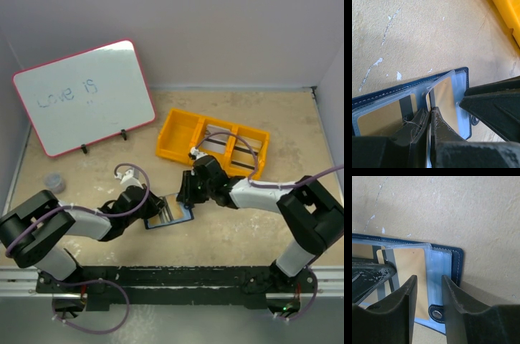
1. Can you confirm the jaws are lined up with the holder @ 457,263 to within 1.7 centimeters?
no
